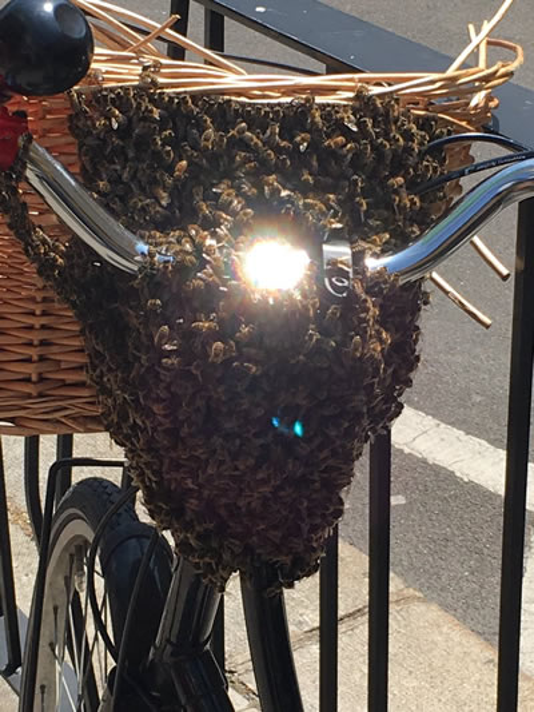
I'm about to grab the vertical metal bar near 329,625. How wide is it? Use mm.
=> Edge to edge, the vertical metal bar near 329,625 spans 17 mm.
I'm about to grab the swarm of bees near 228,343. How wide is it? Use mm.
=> Edge to edge, the swarm of bees near 228,343 spans 328 mm.
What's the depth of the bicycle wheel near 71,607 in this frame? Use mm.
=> From the lens, the bicycle wheel near 71,607 is about 1846 mm away.
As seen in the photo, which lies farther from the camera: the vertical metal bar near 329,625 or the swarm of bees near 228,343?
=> Checking the vertical metal bar near 329,625 against the swarm of bees near 228,343, the farther from the camera turns out to be the vertical metal bar.
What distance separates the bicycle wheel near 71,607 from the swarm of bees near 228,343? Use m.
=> The estimated distance from the swarm of bees near 228,343 to the bicycle wheel near 71,607 is 0.675 m.
